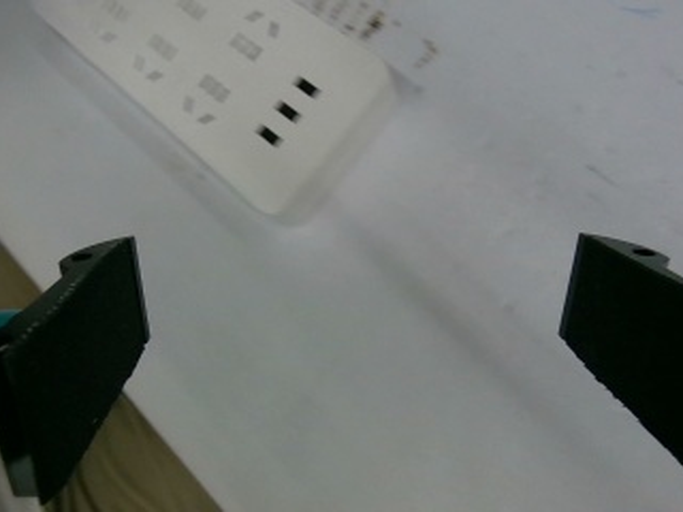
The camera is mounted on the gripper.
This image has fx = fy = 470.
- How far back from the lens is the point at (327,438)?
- 8.7in
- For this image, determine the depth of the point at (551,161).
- 8.3in
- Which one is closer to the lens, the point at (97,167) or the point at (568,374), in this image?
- the point at (568,374)
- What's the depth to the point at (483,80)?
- 8.7in
